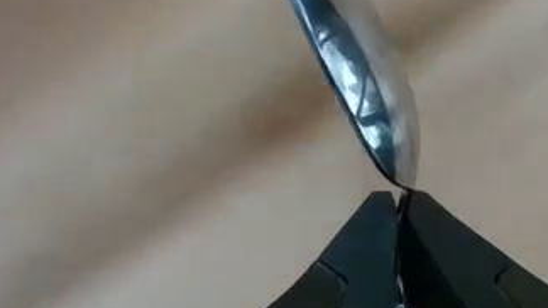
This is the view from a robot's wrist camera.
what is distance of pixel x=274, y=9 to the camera approx. 0.122 m
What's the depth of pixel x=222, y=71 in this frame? approx. 0.126 m
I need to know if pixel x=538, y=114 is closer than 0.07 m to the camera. no
